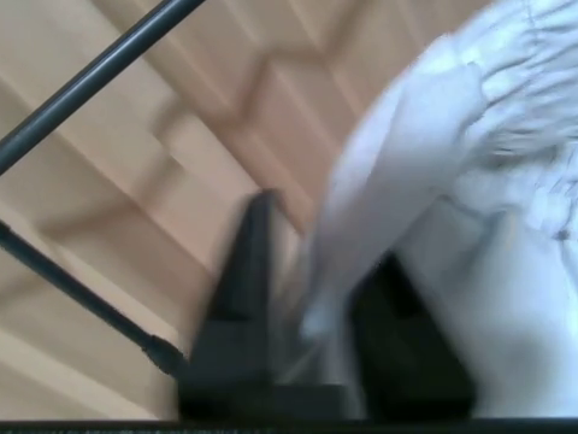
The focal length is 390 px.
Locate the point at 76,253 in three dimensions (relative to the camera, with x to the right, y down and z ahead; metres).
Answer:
(-0.311, 0.053, 0.560)

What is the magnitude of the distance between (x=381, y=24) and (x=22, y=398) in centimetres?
89.2

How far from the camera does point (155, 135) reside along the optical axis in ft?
1.697

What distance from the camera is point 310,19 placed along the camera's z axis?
0.571m

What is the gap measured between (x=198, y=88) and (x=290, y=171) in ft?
0.696

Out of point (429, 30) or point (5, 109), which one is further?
point (429, 30)

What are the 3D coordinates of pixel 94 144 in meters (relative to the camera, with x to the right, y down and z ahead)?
(-0.287, -0.108, 0.566)

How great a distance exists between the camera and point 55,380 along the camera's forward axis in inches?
26.70

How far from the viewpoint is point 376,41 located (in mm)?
609

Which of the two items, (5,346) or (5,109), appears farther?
(5,346)

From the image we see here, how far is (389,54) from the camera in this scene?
2.041 ft

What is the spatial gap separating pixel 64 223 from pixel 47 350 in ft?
0.769

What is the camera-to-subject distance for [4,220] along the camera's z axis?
1.628 ft

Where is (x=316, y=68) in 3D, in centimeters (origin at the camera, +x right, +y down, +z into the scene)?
(4.0, -22.9, 60.7)

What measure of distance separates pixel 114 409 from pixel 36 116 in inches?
24.65

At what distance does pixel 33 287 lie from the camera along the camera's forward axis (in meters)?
0.601

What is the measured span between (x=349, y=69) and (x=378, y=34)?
0.210 ft

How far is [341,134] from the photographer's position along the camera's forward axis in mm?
671

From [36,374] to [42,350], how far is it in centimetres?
9.1

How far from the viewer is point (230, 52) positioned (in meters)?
0.562
